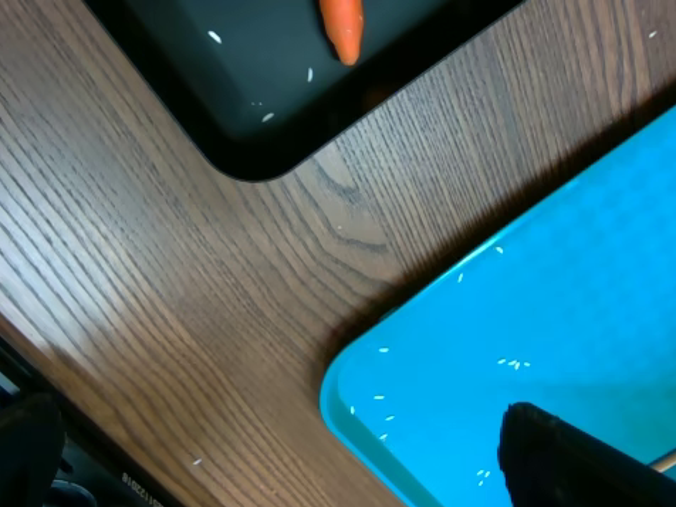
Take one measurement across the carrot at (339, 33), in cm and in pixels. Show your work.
Actual size ≈ 1.6 cm
Opposite edges: (325, 33), (362, 33)
Size in pixels = 362 - 325 = 37 px
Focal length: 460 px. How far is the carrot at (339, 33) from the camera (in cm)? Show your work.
Depth = focal length * actual size / size in pixels = 460 * 1.6 / 37 = 19.9 cm
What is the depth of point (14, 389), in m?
0.238
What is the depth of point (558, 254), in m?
0.271
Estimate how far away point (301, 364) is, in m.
0.282
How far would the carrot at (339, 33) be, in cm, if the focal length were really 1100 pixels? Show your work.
Depth = focal length * actual size / size in pixels = 1100 * 1.6 / 37 = 47.6 cm
